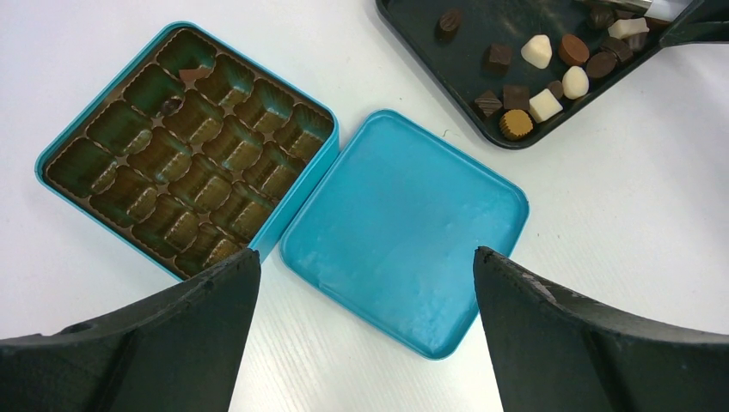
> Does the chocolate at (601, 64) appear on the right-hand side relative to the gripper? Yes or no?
yes
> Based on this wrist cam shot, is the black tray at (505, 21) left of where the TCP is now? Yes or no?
no
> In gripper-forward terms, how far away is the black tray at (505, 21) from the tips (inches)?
14
